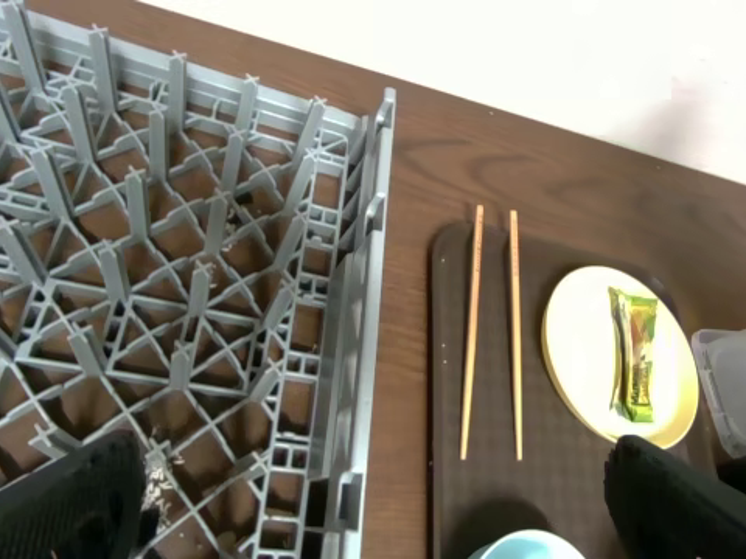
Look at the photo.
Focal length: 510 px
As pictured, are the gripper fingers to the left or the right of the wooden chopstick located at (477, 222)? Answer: left
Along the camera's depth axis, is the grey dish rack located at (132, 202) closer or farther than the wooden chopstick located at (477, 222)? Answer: closer
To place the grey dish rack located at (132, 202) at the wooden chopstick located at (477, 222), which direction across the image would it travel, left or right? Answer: right
